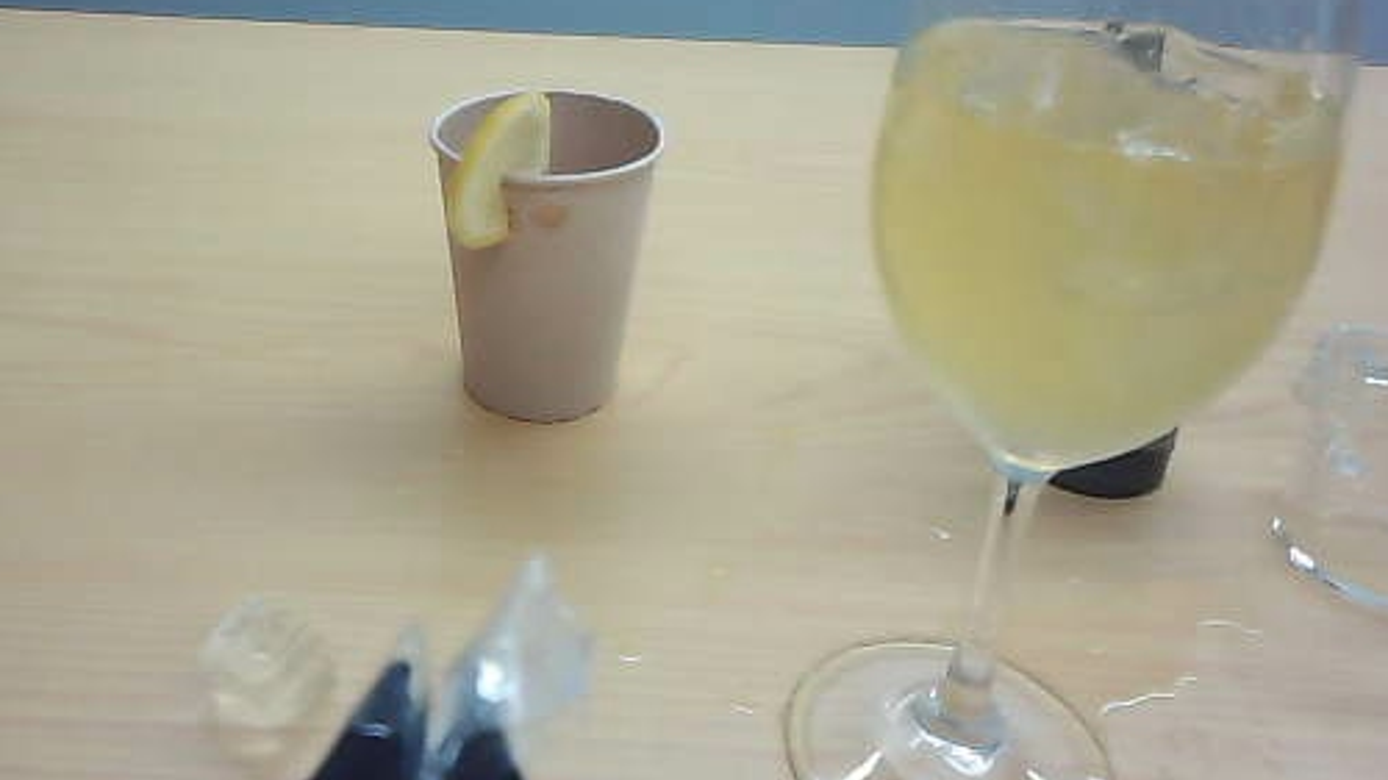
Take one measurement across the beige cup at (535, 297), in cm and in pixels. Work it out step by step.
True size ≈ 11.1 cm
Edge pixels: (512, 414), (577, 93)
Apparent size = √((577 − 512)² + (414 − 93)²) = 328 px
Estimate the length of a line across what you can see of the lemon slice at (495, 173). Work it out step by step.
True size ≈ 4.8 cm
Edge pixels: (456, 238), (542, 96)
Apparent size = √((542 − 456)² + (238 − 96)²) = 166 px
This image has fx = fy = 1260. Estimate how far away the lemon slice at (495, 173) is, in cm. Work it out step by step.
Depth = focal length × true size ÷ apparent size = 1260 × 4.8 ÷ 166 = 36.4 cm
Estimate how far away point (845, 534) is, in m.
0.372
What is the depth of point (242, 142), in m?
0.621
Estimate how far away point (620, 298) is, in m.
0.407
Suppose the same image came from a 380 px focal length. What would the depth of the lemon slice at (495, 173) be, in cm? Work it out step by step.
Depth = focal length × true size ÷ apparent size = 380 × 4.8 ÷ 166 = 11.0 cm
